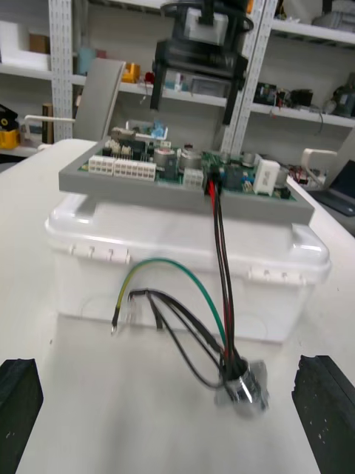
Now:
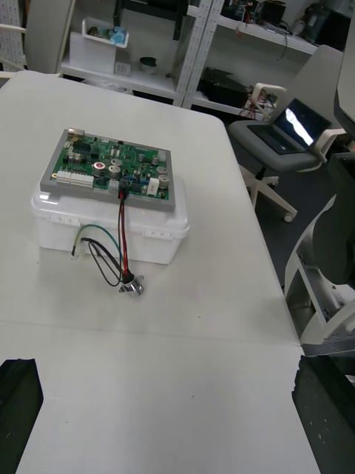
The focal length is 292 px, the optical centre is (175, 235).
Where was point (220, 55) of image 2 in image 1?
[255, 139]
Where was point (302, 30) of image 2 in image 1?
[334, 109]
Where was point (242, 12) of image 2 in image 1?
[274, 98]
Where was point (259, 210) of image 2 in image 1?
hidden
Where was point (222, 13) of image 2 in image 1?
[254, 101]
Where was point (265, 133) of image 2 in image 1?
[324, 197]
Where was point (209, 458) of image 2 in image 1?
out of view
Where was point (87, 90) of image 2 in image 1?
hidden
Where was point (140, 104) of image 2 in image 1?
hidden
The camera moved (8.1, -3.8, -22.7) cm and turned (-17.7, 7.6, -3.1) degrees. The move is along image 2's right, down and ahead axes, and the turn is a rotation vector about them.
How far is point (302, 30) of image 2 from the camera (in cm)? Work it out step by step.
Same point in image 1: (334, 109)
Lens distortion: too large to triangulate
Depth by eye ≈ 262.5 cm
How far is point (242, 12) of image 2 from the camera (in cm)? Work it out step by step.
Same point in image 1: (274, 98)
Lens distortion: too large to triangulate
Depth by eye ≈ 235.7 cm
